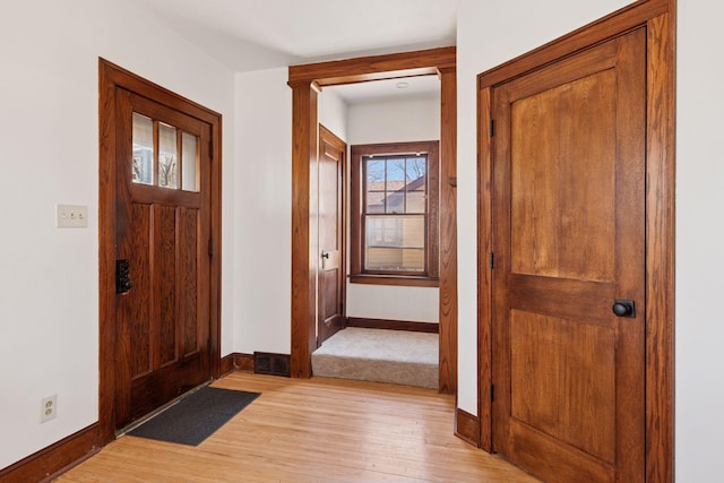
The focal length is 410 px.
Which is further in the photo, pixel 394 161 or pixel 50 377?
pixel 394 161

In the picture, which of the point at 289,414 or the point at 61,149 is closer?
the point at 61,149

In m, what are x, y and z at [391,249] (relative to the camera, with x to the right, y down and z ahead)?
(0.34, 0.09, 4.64)

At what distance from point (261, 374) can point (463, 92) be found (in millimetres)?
2706

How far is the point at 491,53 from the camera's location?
89.7 inches

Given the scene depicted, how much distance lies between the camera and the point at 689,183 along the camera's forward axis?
146cm

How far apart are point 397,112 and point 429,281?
1853mm

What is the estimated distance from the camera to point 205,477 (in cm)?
204

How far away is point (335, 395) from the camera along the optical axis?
3.09m

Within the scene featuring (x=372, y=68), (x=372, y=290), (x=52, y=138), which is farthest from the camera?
(x=372, y=290)

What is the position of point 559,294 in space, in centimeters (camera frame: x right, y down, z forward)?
(93, 25, 195)

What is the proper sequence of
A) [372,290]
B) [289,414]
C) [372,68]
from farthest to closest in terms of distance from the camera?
1. [372,290]
2. [372,68]
3. [289,414]

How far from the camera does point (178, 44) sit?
115 inches

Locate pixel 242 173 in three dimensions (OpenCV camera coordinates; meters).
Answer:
(-1.04, -0.59, 3.59)

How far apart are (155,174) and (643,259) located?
2780 millimetres

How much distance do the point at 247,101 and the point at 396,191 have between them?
183 centimetres

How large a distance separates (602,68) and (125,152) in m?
2.57

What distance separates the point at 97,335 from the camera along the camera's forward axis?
7.55 ft

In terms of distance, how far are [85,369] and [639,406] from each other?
8.74ft

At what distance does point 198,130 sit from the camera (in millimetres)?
3176

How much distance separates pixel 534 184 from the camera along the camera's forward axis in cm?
207

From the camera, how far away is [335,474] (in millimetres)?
2074

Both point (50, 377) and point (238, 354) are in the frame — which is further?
point (238, 354)
